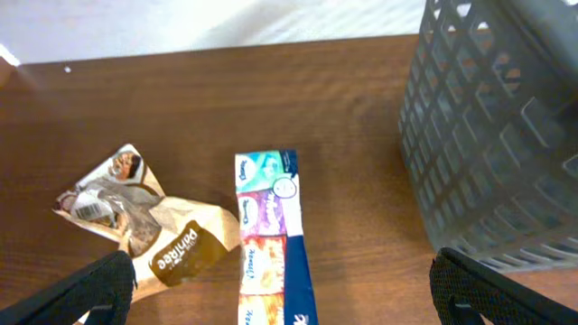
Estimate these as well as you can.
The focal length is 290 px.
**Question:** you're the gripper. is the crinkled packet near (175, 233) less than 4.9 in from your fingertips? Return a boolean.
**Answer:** False

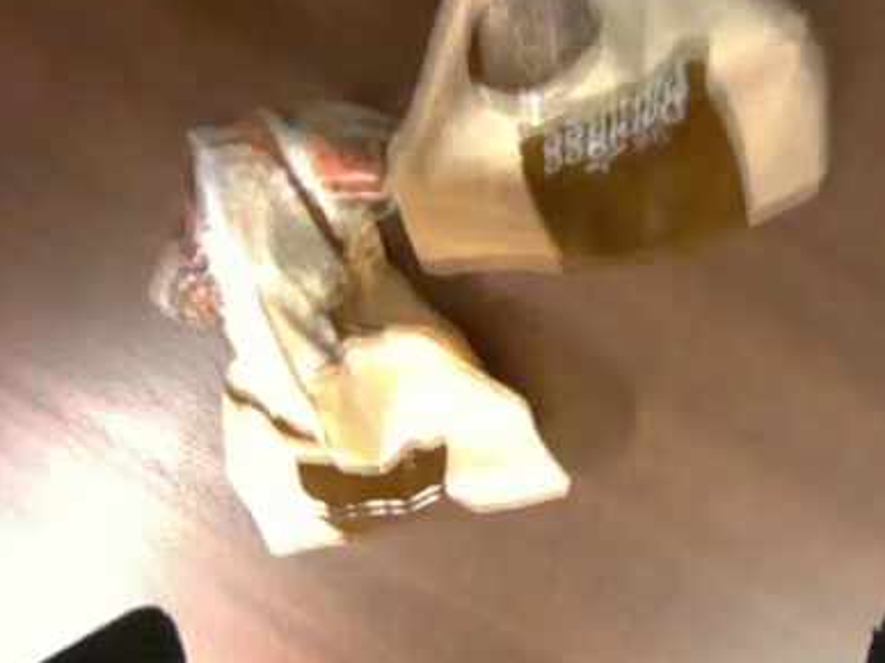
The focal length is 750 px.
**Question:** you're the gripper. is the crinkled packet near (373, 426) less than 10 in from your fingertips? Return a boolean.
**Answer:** True

